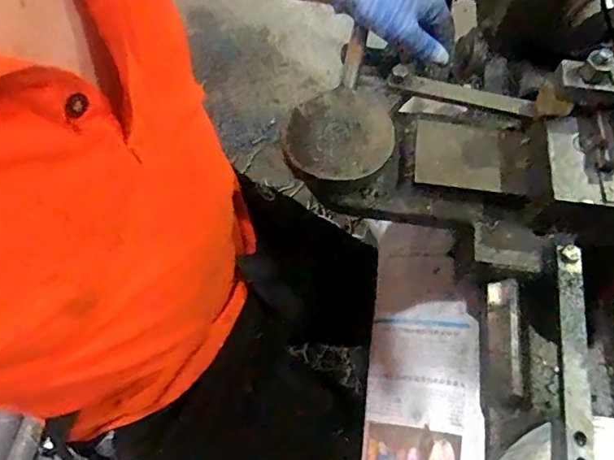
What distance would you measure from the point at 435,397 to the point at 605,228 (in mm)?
220

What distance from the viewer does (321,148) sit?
441 mm

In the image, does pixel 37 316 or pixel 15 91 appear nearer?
pixel 15 91

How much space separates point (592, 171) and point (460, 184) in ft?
0.34

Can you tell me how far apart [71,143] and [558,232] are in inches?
14.87

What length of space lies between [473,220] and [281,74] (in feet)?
4.29

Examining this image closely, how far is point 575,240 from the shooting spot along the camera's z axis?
1.387 ft

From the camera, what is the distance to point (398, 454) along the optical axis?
0.48 meters

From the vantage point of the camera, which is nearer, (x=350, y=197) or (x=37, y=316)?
(x=37, y=316)

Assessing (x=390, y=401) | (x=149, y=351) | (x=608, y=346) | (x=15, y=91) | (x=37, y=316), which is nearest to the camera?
(x=15, y=91)

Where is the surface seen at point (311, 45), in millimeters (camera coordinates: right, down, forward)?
(15, -607, 1653)

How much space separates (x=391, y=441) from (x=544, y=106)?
342mm

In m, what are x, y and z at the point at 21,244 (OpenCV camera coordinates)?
(-0.129, 0.006, 0.230)

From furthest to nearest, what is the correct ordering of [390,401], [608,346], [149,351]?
[390,401]
[608,346]
[149,351]

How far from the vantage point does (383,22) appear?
487 millimetres

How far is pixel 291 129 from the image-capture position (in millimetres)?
447

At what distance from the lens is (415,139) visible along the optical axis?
47.4 cm

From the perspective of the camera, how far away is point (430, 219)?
449mm

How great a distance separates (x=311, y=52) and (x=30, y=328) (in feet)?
5.04

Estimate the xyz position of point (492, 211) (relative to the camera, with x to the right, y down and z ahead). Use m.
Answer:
(0.165, -0.016, 0.441)

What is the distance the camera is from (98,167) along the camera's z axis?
0.839 ft

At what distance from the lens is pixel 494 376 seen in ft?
1.36
